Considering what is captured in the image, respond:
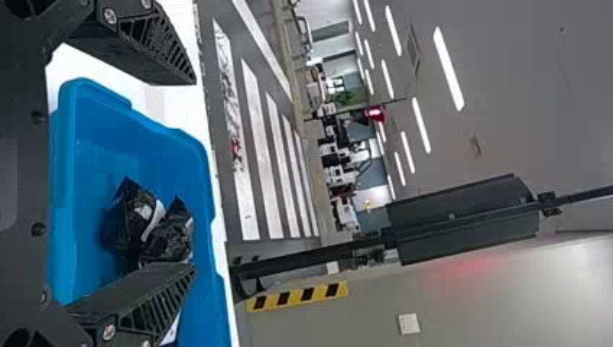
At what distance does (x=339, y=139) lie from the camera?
793.1cm

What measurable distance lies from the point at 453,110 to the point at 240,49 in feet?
10.49

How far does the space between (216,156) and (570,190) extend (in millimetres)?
2902

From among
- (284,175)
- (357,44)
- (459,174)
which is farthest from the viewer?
(357,44)

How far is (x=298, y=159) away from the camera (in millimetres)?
6172

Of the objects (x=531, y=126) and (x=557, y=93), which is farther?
(x=531, y=126)

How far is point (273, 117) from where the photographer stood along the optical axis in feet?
15.85

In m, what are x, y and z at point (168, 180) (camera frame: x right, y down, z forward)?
(-0.213, 0.012, 0.466)

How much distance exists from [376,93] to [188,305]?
23.412 feet

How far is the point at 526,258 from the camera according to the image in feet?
6.91

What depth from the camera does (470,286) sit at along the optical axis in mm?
2146

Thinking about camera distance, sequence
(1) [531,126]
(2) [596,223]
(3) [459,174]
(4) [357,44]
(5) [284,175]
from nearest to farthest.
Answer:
(2) [596,223], (1) [531,126], (5) [284,175], (3) [459,174], (4) [357,44]

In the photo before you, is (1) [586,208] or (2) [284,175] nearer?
(1) [586,208]

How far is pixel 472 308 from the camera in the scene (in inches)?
83.53

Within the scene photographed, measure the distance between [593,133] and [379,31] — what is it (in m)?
5.21

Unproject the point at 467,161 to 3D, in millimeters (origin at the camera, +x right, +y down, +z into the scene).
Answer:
(2319, -161, 4641)

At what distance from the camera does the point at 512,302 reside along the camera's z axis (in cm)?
208.0

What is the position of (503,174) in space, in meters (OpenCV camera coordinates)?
(2.236, 0.025, 3.626)

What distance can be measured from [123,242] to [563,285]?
2603 millimetres

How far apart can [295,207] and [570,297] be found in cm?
347.9

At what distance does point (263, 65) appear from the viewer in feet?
16.48

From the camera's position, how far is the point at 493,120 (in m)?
3.58

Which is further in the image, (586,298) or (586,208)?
(586,208)
